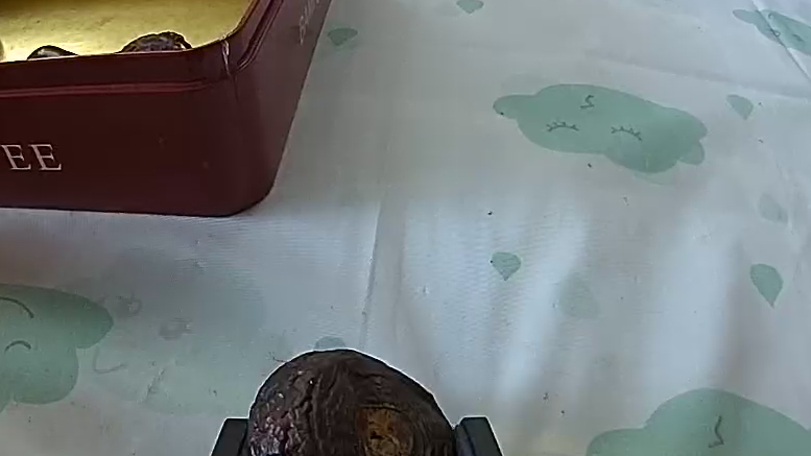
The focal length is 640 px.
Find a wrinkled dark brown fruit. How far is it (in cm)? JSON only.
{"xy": [349, 445], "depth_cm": 10.3}
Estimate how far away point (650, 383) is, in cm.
13.6
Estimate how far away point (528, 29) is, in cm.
23.7
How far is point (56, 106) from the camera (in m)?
0.147
